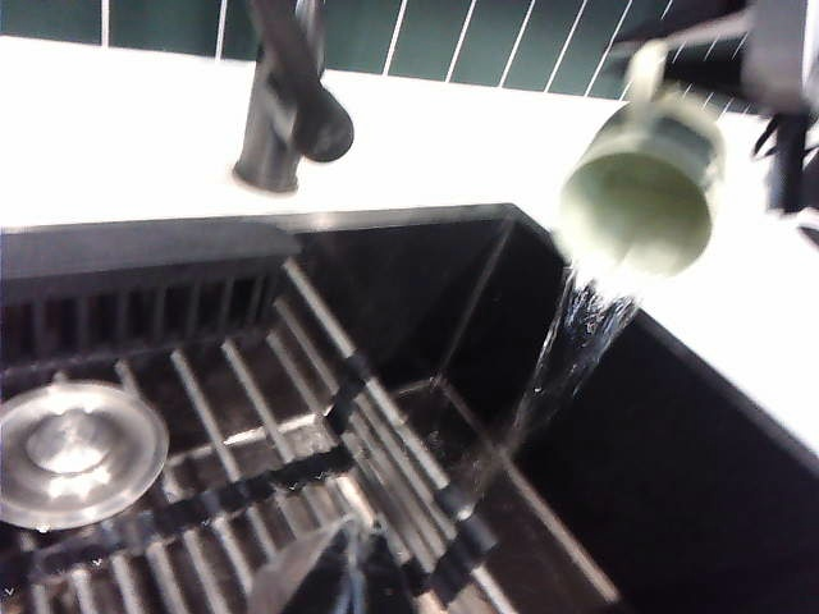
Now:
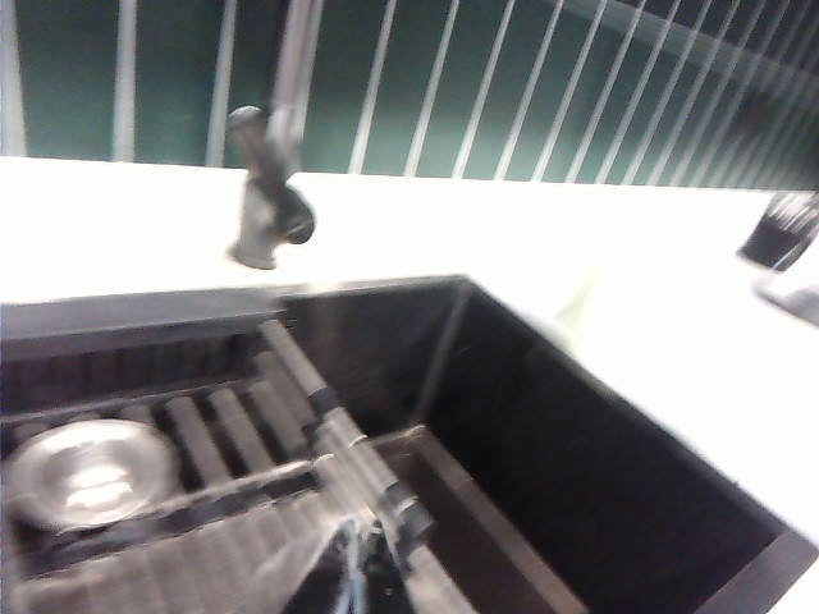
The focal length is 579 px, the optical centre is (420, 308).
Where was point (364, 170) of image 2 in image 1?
[395, 71]
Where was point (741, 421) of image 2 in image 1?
out of view
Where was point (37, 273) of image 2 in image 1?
[4, 190]
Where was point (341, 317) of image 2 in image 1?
[374, 252]
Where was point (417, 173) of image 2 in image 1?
[456, 78]
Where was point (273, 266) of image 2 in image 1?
[295, 189]
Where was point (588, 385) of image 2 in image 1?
[661, 340]
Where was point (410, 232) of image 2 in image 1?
[445, 147]
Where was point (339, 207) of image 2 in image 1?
[367, 115]
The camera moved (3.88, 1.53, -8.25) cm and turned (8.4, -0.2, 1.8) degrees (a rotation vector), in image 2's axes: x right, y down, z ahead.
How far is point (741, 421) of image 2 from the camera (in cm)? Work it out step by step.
Same point in image 1: out of view, so can't triangulate
Depth ~ 54.8 cm
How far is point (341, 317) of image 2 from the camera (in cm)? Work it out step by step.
Same point in image 1: (374, 252)
Lens distortion: small
Corrected for the turn = (374, 252) rotated by (-8.4, 0.2, -1.8) degrees = (376, 339)
Shift in x = 376 - 341 = 35 px
Pixels from centre = 376 - 420 = -44 px
Depth = (focal length * move right - pixels from centre * move ahead) / shift = (579 * 3.88 - (-44) * (-8.25)) / 35 = (2246.52 - 363) / 35 = 1883.52 / 35 = 53.8 cm
